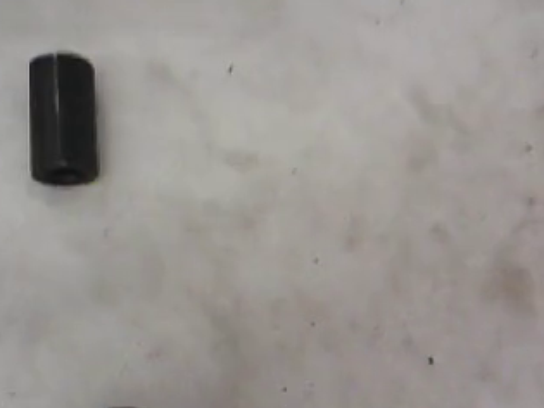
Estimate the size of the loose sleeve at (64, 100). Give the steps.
Real size: about 3.5 cm
Edge pixels: (64, 54), (64, 185)
Size in the image = 185 - 54 = 131 px
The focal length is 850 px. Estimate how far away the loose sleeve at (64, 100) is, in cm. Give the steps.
Distance from the camera = focal length * real size / size in the image = 850 * 3.5 / 131 = 22.7 cm
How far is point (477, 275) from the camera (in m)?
0.26
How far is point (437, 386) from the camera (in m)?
0.24
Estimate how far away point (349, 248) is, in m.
0.25
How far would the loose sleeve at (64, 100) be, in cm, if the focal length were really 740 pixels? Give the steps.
Distance from the camera = focal length * real size / size in the image = 740 * 3.5 / 131 = 19.8 cm
